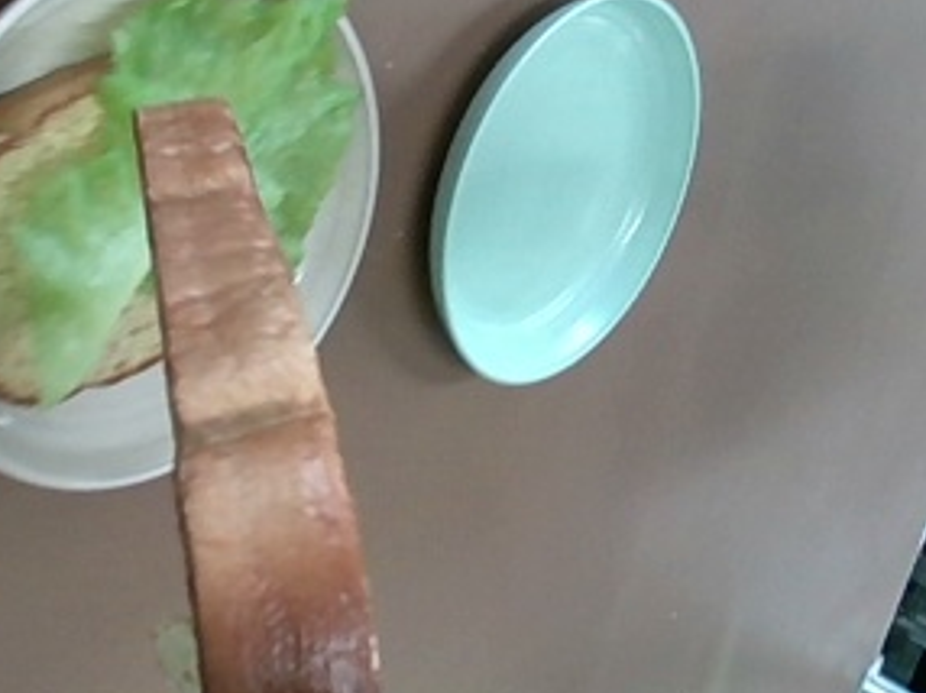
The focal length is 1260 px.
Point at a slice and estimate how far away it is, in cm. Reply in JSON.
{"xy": [276, 565], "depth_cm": 13.3}
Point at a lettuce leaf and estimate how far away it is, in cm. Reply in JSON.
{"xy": [260, 53], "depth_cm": 40.8}
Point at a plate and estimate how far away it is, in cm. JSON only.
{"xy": [564, 189], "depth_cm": 63.3}
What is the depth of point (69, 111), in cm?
38.3
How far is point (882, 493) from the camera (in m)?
1.323
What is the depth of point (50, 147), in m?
0.380
